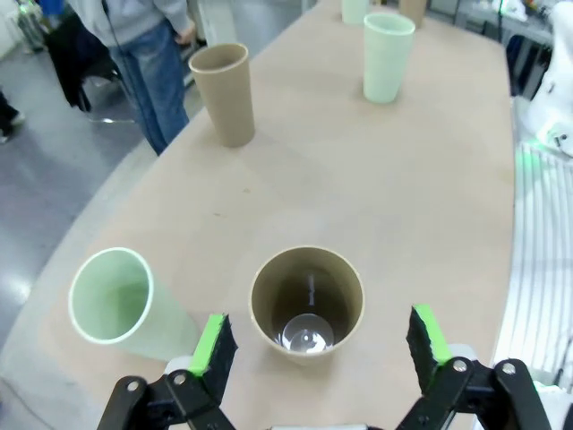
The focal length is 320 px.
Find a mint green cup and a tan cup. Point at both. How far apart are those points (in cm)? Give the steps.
Mint green cup: at (387, 47), depth ≈ 46.6 cm
Tan cup: at (226, 109), depth ≈ 46.9 cm
Gap in the image plane ≈ 28.4 cm
Depth gap = 46.9 - 46.6 = 0.3 cm
Distance = √(gap in the image plane² + depth gap²) = √(28.4² + 0.3²) = 28.4 cm
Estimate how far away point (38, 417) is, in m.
1.012
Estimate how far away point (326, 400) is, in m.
0.329
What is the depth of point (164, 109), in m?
1.243
